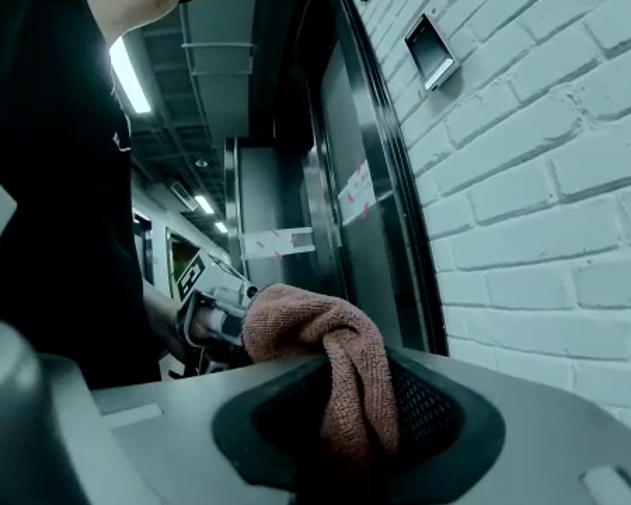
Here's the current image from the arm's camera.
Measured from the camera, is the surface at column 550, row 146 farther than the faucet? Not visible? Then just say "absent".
absent

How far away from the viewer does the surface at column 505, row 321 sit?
217 mm from the camera.

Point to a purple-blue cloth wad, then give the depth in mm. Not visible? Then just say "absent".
absent

